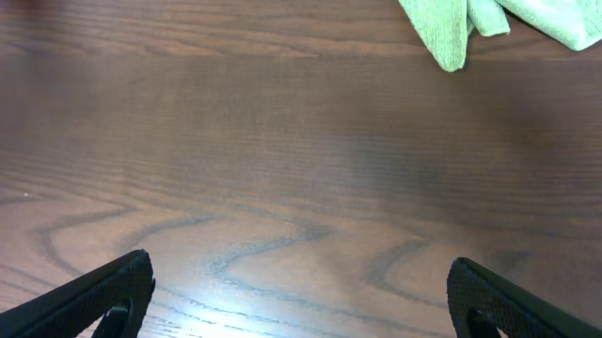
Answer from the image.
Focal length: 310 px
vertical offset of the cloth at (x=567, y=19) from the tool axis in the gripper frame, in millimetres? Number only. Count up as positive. 80
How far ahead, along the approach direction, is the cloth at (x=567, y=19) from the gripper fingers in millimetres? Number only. 234
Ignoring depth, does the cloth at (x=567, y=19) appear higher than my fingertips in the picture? yes
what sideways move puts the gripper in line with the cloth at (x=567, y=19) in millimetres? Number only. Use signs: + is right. 241
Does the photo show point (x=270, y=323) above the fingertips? no
